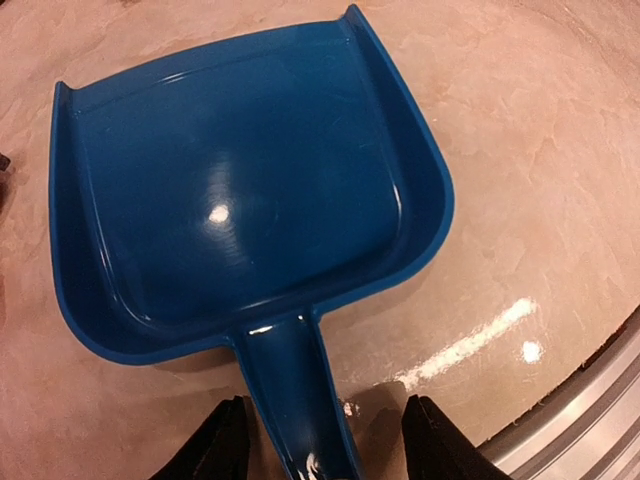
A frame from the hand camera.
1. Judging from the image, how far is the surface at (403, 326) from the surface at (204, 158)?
~84 mm
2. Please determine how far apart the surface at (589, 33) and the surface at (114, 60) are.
~265 mm
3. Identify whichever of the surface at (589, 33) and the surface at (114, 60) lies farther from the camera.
the surface at (589, 33)
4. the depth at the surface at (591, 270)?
~114 mm
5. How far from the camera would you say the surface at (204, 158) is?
~110 mm
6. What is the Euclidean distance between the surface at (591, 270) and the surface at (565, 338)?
~31 mm
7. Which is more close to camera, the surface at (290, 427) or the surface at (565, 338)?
the surface at (290, 427)
